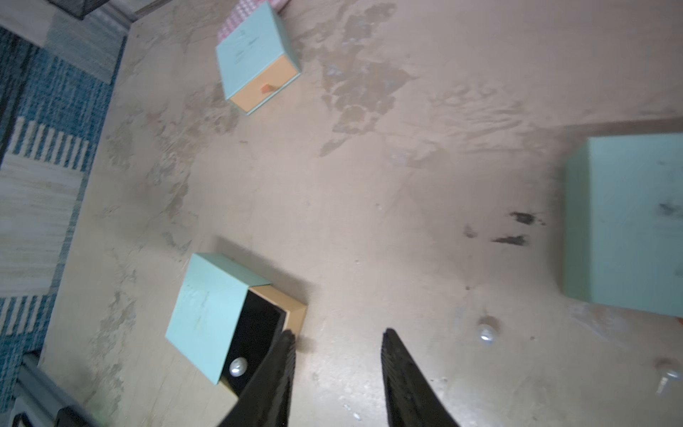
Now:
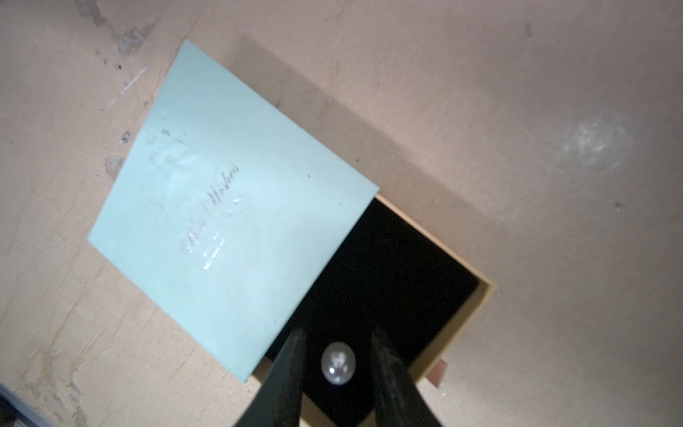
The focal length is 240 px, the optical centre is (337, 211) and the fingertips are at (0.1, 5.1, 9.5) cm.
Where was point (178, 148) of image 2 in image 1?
[192, 290]
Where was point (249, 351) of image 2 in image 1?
[216, 367]
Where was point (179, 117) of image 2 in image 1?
[192, 278]
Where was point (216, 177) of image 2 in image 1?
[202, 297]
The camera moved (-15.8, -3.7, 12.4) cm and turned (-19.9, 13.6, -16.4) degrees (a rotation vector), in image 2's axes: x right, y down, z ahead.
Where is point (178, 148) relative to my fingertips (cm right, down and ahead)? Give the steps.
Match in image 1: (192, 290)
Lens distortion: small
Without the rotation = (192, 290) rotated by (19.9, -13.6, 16.4) degrees = (97, 151)
Parallax in x = 97 - 178 = -81 px
Pixels from centre = 97 - 337 = -240 px
Depth = (focal length * move right - pixels from centre * move ahead) / parallax = (240 * (-15.8) - (-240) * 12.4) / (-81) = (-3792 - (-2976)) / (-81) = -816 / (-81) = 10.1 cm
Right of the camera = (x - centre x) * depth / focal length = (178 - 337) * 10.1 / 240 = -6.7 cm
Down from the camera = (y - centre y) * depth / focal length = (148 - 211) * 10.1 / 240 = -2.7 cm
From the fingertips = (right, down, depth) - fingertips = (-6.7, -2.7, 10.1) - (0.1, 5.1, 9.5) = (-6.8, -7.8, 0.6) cm
Would closing now pinch that exact spot? no
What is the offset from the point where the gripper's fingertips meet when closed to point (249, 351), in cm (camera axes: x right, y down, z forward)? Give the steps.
Match in image 1: (216, 367)
Lens distortion: small
Without the rotation = (216, 367) rotated by (19.9, -13.6, 16.4) degrees = (126, 236)
Parallax in x = 126 - 249 = -123 px
Pixels from centre = 126 - 337 = -211 px
Depth = (focal length * move right - pixels from centre * move ahead) / parallax = (240 * (-15.8) - (-211) * 12.4) / (-123) = (-3792 - (-2616.4)) / (-123) = -1175.6 / (-123) = 9.6 cm
Right of the camera ~ -3.5 cm
Down from the camera ~ 5.2 cm
From the fingertips = (right, down, depth) - fingertips = (-3.5, 5.2, 9.6) - (0.1, 5.1, 9.5) = (-3.6, 0.1, 0.1) cm
Would closing now pinch that exact spot? maybe
